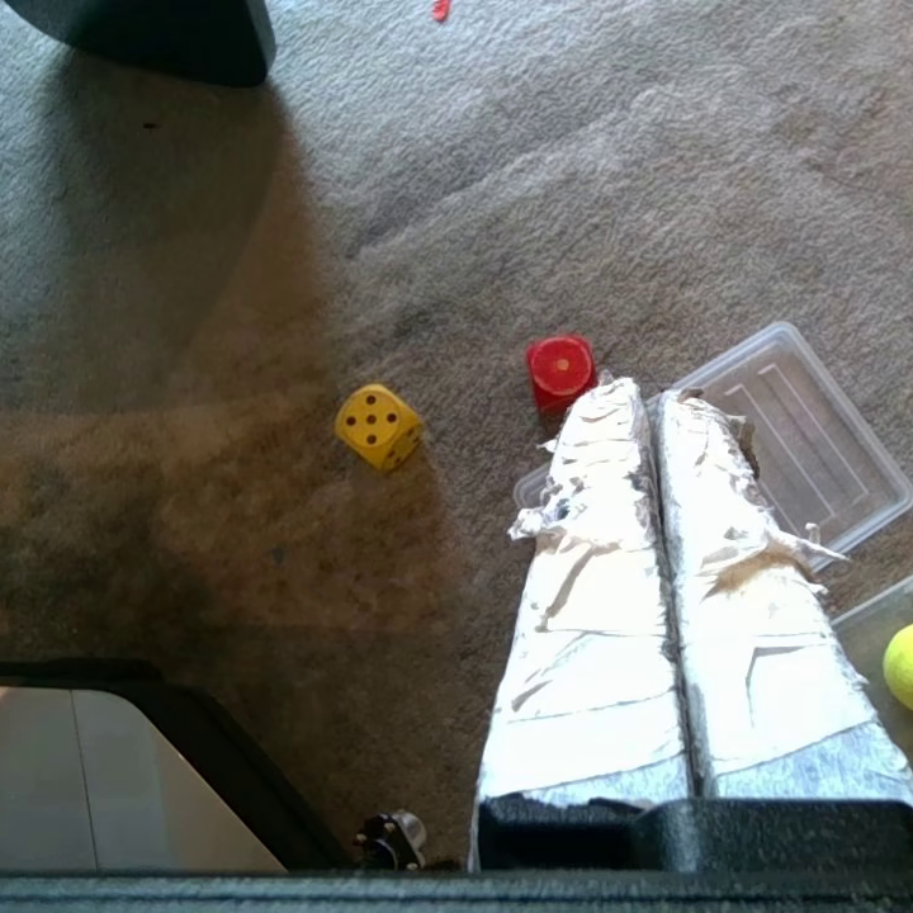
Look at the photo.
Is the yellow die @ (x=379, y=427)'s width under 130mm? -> Yes
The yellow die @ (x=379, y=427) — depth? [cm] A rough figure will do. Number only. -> 61
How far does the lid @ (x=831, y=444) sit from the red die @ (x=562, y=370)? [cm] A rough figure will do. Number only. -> 22
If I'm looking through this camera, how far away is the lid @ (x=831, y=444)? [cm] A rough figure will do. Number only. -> 66
